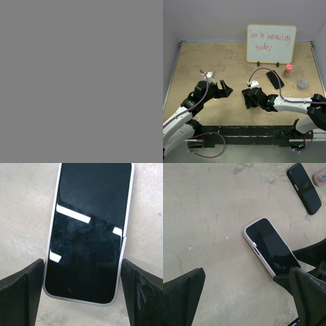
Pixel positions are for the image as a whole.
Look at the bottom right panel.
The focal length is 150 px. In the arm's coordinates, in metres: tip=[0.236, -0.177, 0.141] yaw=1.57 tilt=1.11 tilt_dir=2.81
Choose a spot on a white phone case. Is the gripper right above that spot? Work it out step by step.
White phone case: pixel (266, 263)
Where the gripper would land: (208, 271)
Offset right in the picture: about 0.112 m
Offset up in the picture: about 0.018 m
Picture right, in the arm's axes = (cos(yaw), sin(yaw)) = (cos(1.57), sin(1.57)) = (0.001, 1.000)
Picture up, in the arm's axes = (-sin(yaw), cos(yaw)) = (-1.000, 0.001)
Move = offset right * picture right + offset up * picture up = 0.112 * (0.001, 1.000) + 0.018 * (-1.000, 0.001) = (-0.018, 0.112) m
Goal = tip + move = (0.236, -0.177) + (-0.018, 0.112) = (0.218, -0.065) m
Distance to move = sqrt((-0.018)^2 + 0.112^2) = 0.113 m
Lined up (within 0.02 m)? 0.113 >= 0.02, so no
